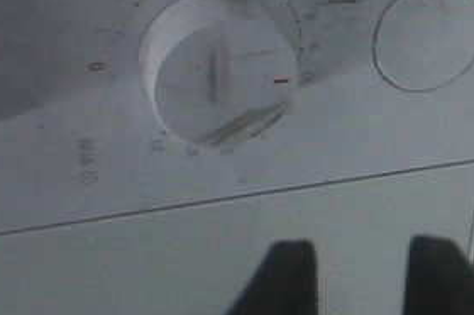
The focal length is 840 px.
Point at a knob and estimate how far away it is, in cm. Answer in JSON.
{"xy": [217, 60], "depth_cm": 20.3}
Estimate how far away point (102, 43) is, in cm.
20.8
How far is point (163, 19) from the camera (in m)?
0.207
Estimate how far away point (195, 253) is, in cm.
24.7
